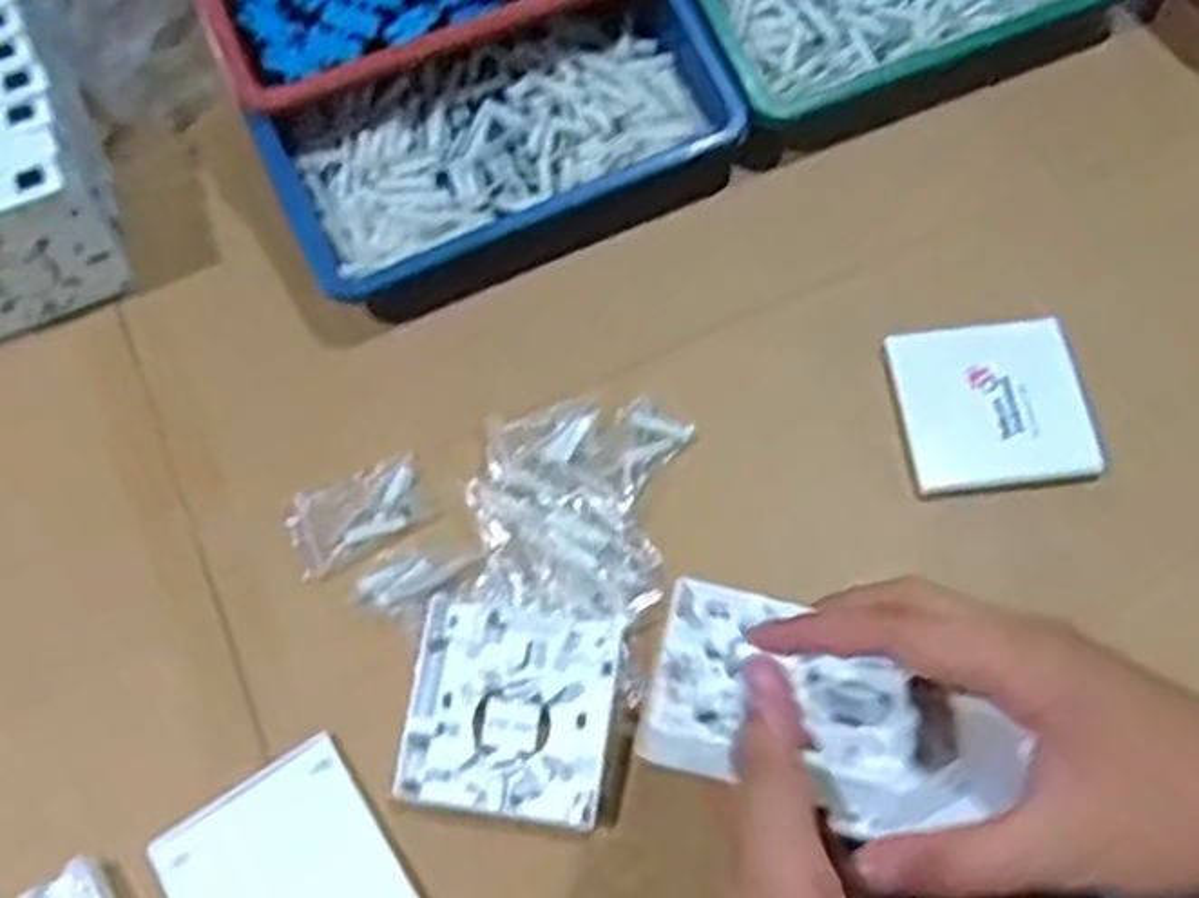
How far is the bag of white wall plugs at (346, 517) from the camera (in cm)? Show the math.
Endpoints: (291, 542), (420, 491)
Physical size ≈ 6.5 cm
Size in the image = √((420 - 291)² + (542 - 491)²) = 139 px
Focal length ≈ 1150 px
Depth = focal length × physical size / size in the image = 1150 × 6.5 / 139 = 53.8 cm
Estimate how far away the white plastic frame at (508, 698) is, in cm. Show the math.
Endpoints: (520, 605), (487, 816)
Physical size ≈ 9.2 cm
Size in the image = √((520 - 487)² + (816 - 605)²) = 214 px
Depth = focal length × physical size / size in the image = 1150 × 9.2 / 214 = 49.4 cm
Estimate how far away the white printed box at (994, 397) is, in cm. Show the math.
Endpoints: (898, 416), (1085, 394)
Physical size ≈ 8.9 cm
Size in the image = √((1085 - 898)² + (416 - 394)²) = 188 px
Depth = focal length × physical size / size in the image = 1150 × 8.9 / 188 = 54.4 cm
